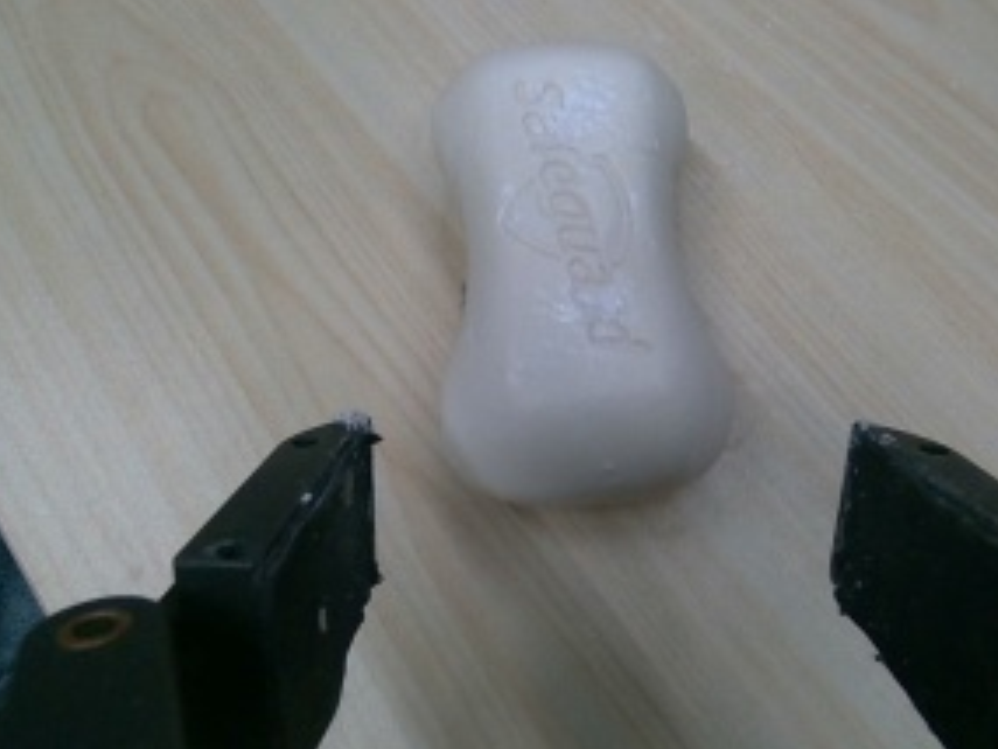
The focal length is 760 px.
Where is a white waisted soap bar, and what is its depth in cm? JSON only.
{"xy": [586, 404], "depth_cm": 12.4}
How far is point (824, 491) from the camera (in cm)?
15.2
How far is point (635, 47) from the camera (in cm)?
18.6
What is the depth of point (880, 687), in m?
0.14
